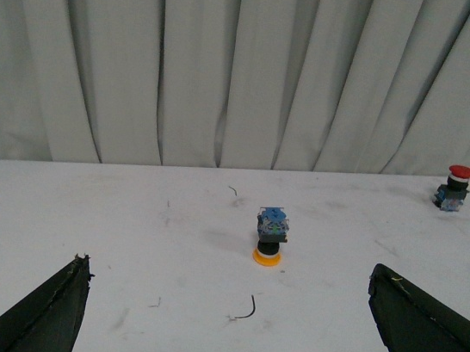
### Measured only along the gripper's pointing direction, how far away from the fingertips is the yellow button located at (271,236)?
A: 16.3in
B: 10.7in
B

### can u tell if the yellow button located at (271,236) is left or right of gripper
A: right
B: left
A

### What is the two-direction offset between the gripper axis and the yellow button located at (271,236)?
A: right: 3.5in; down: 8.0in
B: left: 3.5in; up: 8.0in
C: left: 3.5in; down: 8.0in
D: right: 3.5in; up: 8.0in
A

